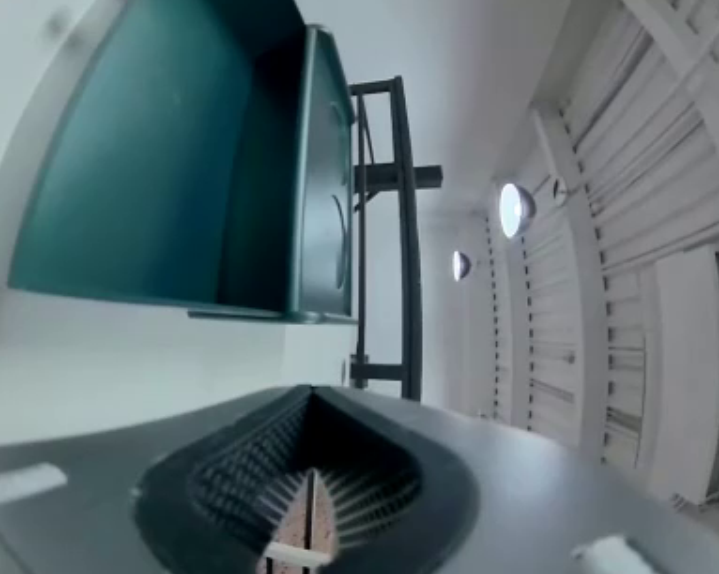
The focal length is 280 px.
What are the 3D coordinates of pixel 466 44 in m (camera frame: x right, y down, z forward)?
(0.877, -1.815, 1.676)

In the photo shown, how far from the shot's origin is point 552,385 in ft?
8.422

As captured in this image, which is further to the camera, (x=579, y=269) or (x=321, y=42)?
(x=579, y=269)

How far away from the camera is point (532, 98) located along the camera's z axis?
215.0 centimetres

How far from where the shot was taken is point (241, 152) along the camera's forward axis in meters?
0.180

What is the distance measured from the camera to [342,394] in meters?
0.105

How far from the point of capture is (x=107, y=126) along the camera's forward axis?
0.092m

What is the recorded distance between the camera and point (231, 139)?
180mm

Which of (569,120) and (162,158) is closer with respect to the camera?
(162,158)

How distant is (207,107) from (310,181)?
0.094 m

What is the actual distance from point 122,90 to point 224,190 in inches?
3.58

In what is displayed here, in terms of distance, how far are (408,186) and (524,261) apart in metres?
2.797

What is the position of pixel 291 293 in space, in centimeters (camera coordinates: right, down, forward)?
(-3.6, 0.4, 14.8)

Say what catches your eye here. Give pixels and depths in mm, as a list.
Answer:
- open box (164, 124): 125 mm

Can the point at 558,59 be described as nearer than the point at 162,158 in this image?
No

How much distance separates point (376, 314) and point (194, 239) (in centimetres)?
360.6

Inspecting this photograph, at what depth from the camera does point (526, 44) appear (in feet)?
5.324

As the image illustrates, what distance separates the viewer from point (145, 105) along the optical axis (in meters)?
0.110
